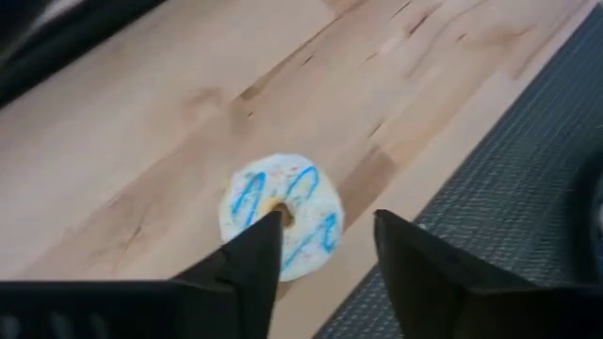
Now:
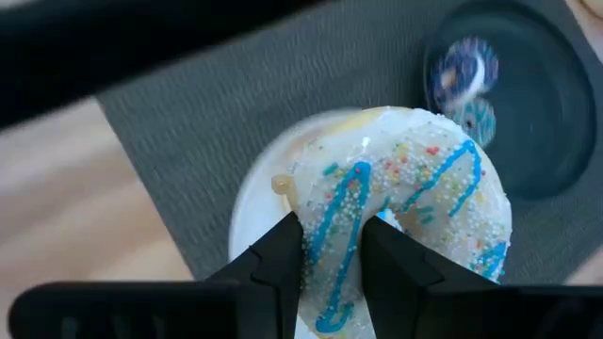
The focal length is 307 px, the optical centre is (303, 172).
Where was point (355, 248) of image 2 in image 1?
moved
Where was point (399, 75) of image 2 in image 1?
[553, 254]
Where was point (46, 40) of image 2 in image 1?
out of view
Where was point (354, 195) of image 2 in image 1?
moved
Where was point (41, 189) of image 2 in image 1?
out of view
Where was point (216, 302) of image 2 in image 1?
on the gripper
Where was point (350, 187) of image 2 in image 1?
moved
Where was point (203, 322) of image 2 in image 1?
on the gripper
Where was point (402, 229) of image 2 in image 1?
moved
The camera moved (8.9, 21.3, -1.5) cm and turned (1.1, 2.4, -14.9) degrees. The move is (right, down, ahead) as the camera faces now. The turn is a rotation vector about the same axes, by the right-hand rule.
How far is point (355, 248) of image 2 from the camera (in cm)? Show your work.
In image 1: it moved, so can't triangulate
Depth by eye ~ 9.2 cm
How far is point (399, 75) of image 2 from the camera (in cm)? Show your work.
In image 1: (553, 254)
Lens distortion: small
Without the rotation = (553, 254) rotated by (-1.1, -2.4, 14.9) degrees = (505, 316)
Shift in y = 316 - 75 = 241 px
Pixels from centre = 316 - 172 = 144 px
Depth = (focal length * move down - pixels from centre * move ahead) / shift = (307 * 21.3 - 144 * (-1.5)) / 241 = (6539.1 - (-216)) / 241 = 6755.1 / 241 = 28.0 cm
